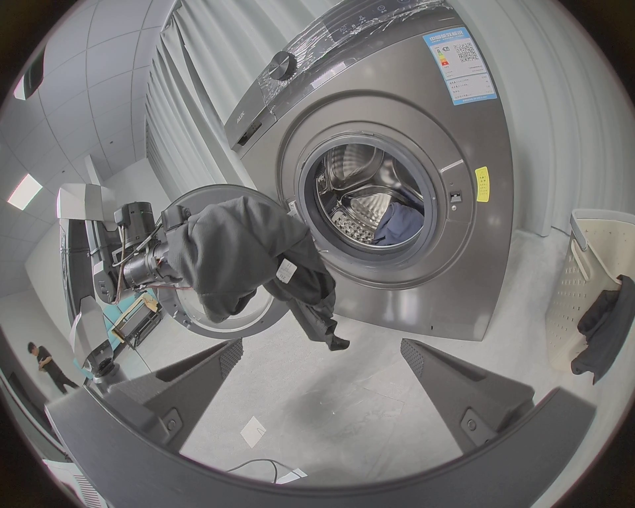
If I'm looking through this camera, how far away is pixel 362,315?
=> 0.613 meters
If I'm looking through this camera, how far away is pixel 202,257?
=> 0.127 meters
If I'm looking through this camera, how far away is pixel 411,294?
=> 0.410 meters
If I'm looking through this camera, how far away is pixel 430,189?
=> 0.244 meters
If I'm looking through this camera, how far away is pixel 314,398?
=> 0.469 meters
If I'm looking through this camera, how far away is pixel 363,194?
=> 0.642 meters
